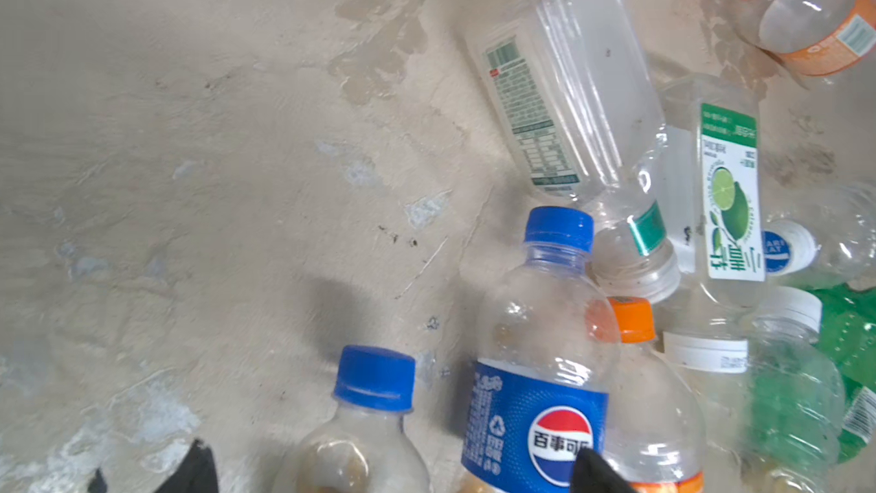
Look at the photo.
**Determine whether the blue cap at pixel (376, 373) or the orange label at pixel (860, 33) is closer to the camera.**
The blue cap

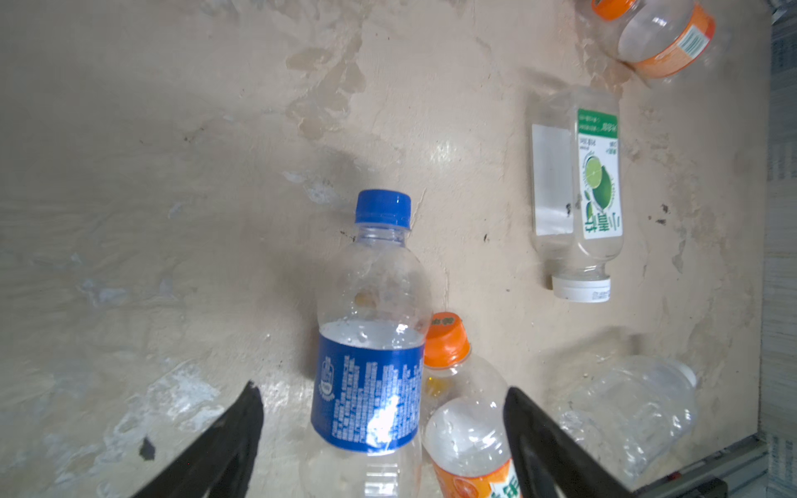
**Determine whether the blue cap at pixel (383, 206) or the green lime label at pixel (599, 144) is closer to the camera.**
The blue cap

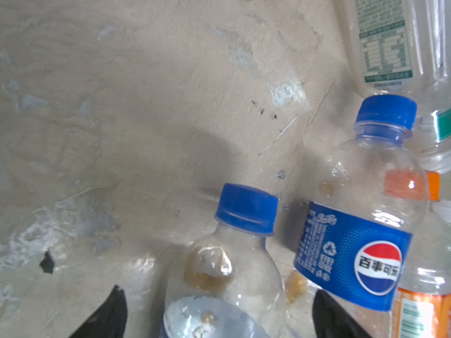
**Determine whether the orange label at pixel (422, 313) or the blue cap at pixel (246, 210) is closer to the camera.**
The blue cap

